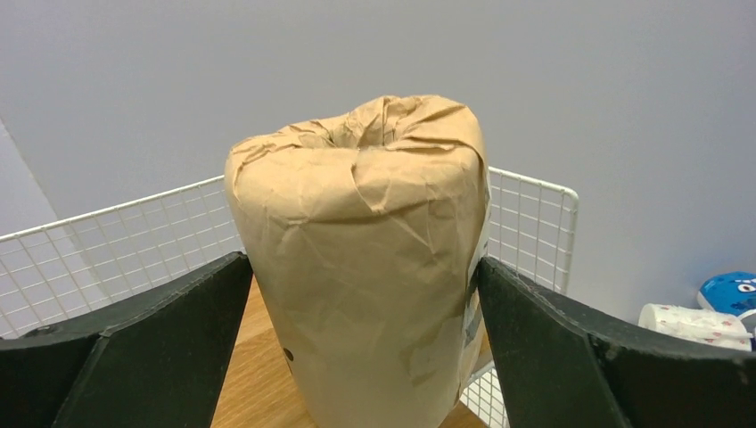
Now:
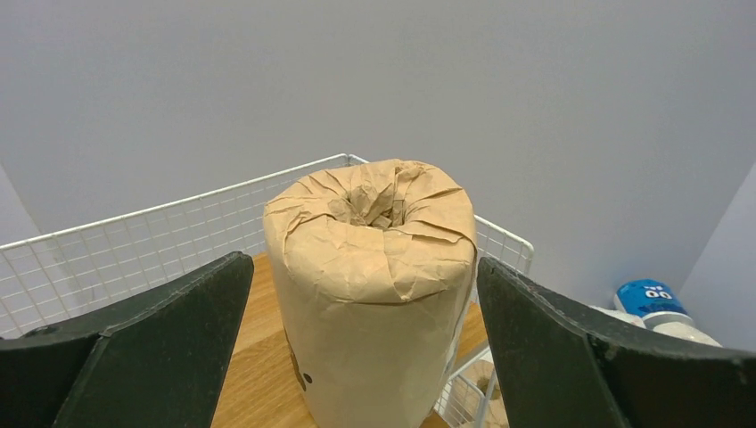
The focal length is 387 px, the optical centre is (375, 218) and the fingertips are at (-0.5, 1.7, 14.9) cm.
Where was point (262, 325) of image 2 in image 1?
[264, 317]
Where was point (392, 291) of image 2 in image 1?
[356, 197]
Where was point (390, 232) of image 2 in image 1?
[369, 151]
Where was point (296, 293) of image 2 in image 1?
[250, 228]
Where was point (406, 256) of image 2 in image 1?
[380, 163]
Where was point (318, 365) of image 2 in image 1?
[292, 330]
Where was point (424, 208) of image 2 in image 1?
[416, 128]
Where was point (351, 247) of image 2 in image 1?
[314, 165]
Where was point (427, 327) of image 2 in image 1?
[420, 260]
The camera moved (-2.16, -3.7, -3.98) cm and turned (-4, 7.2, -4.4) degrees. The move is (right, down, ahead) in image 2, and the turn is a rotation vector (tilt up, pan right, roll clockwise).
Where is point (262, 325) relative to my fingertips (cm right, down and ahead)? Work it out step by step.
Match in image 1: (264, 317)
Lens distortion: small
With the camera's turn undone = (264, 317) rotated by (4, -7.2, 4.4) degrees = (205, 282)
Disparity in x = 205 - 262 = -57 px
Pixels from centre = 205 - 375 = -170 px
Depth = (focal length * move right - pixels from centre * move ahead) / disparity = (387 * (-2.16) - (-170) * (-3.98)) / (-57) = (-835.92 - 676.6) / (-57) = -1512.52 / (-57) = 26.5 cm
Right of the camera = (x - centre x) * depth / focal length = (262 - 375) * 26.5 / 387 = -7.7 cm
Down from the camera = (y - centre y) * depth / focal length = (325 - 218) * 26.5 / 387 = 7.3 cm
Offset = (right, down, depth) - fingertips = (-7.7, 7.3, 26.5) - (-0.5, 1.7, 14.9) = (-7.2, 5.6, 11.6) cm
Between the fingers? no
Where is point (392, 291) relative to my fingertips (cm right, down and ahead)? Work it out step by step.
Match in image 1: (356, 197)
Lens distortion: small
With the camera's turn undone = (356, 197) rotated by (4, -7.2, 4.4) degrees = (309, 166)
Disparity in y = 166 - 291 = -125 px
Pixels from centre = 166 - 218 = -52 px
Depth = (focal length * move down - pixels from centre * move ahead) / disparity = (387 * (-3.7) - (-52) * (-3.98)) / (-125) = (-1431.9 - 206.96) / (-125) = -1638.86 / (-125) = 13.1 cm
Right of the camera = (x - centre x) * depth / focal length = (392 - 375) * 13.1 / 387 = 0.6 cm
Down from the camera = (y - centre y) * depth / focal length = (291 - 218) * 13.1 / 387 = 2.5 cm
Offset = (right, down, depth) - fingertips = (0.6, 2.5, 13.1) - (-0.5, 1.7, 14.9) = (1.1, 0.8, -1.8) cm
Between the fingers? yes
